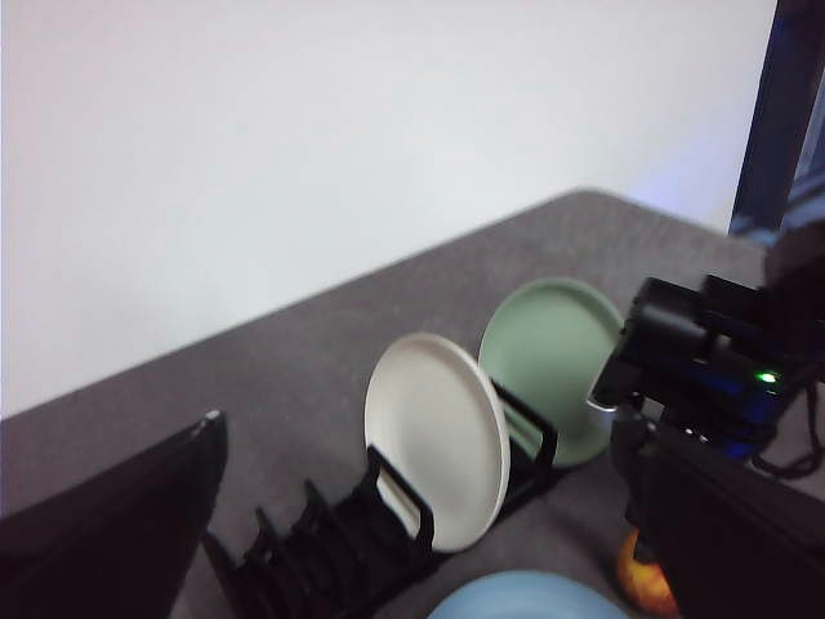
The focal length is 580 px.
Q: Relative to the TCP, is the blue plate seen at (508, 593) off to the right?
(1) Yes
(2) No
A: 1
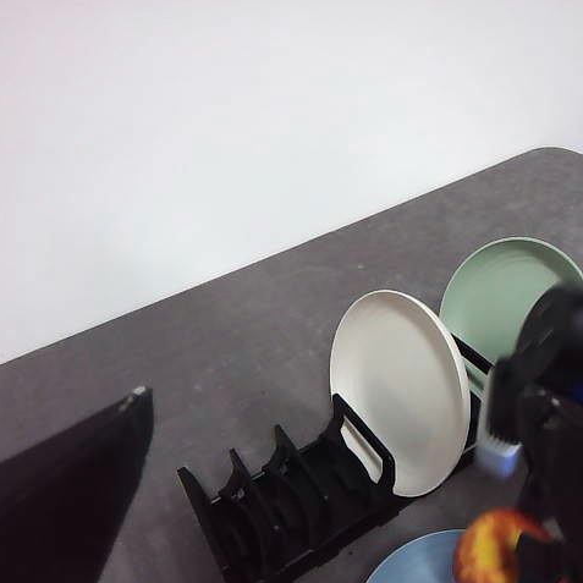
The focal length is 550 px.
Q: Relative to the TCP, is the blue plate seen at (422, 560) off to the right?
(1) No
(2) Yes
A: 2
